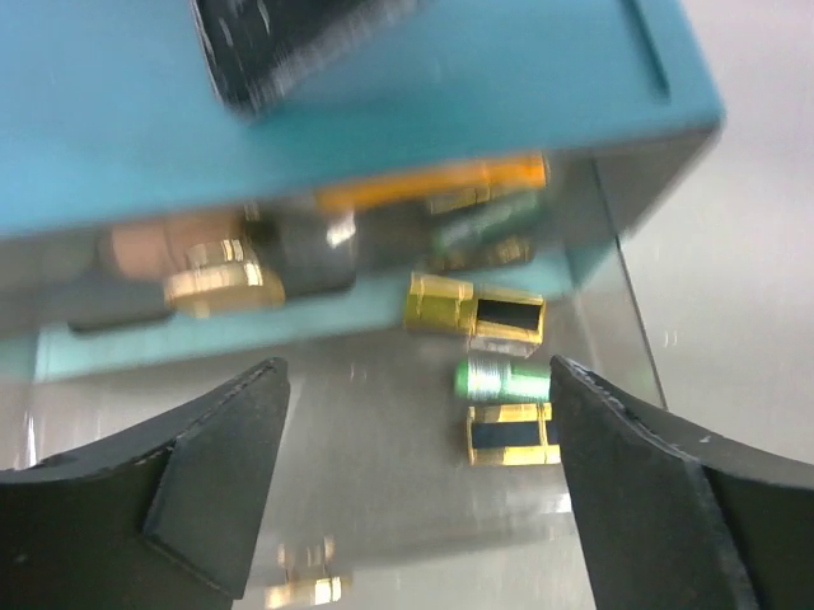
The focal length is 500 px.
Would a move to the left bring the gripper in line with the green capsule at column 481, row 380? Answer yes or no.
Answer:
no
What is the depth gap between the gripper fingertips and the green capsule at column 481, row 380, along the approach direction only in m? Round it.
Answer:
About 0.05 m.
